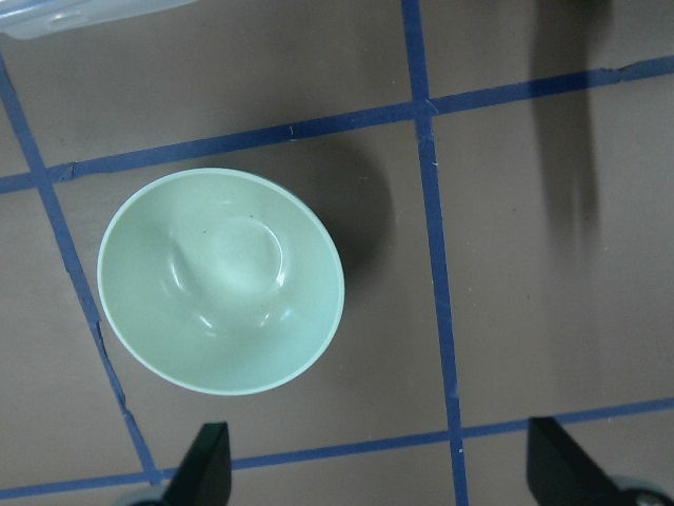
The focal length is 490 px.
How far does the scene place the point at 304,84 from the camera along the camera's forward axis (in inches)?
11.11

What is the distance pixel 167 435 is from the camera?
1.219ft

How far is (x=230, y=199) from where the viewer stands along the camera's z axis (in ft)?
0.973

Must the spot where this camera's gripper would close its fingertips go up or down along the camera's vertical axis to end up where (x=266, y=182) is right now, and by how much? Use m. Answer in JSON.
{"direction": "up", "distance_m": 0.093}

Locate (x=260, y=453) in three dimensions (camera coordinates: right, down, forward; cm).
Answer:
(-6.0, 15.4, 37.7)

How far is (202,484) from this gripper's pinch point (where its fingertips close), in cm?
6.2

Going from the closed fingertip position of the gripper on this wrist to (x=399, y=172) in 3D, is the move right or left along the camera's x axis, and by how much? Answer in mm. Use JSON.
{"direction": "right", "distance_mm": 25}

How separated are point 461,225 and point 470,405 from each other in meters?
0.140

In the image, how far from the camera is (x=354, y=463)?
0.379 m

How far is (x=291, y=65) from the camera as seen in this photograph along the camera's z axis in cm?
27.9

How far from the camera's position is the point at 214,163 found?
0.299 meters

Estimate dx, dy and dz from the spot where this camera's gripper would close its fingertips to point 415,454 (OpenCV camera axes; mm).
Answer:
(47, 97, 216)

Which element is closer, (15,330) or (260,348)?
(260,348)

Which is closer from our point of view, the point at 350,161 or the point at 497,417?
the point at 350,161

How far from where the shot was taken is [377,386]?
35.4 cm

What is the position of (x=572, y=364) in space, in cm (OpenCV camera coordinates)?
(16.5, 7.9, 34.7)

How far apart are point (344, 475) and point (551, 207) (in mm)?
252

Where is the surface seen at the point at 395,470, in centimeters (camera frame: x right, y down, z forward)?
(4.4, 17.0, 38.2)

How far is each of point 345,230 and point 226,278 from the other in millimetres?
85

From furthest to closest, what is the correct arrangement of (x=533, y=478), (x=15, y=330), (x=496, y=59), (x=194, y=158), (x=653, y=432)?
(x=653, y=432)
(x=15, y=330)
(x=194, y=158)
(x=496, y=59)
(x=533, y=478)

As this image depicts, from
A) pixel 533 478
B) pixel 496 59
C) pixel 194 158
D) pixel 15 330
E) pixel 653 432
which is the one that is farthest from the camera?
pixel 653 432

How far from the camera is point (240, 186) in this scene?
10.80 inches

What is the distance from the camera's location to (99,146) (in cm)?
29.5

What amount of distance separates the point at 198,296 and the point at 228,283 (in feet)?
0.070

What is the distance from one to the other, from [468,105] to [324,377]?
0.677 feet

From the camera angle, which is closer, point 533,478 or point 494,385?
point 533,478

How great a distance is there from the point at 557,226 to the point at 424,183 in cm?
9.0
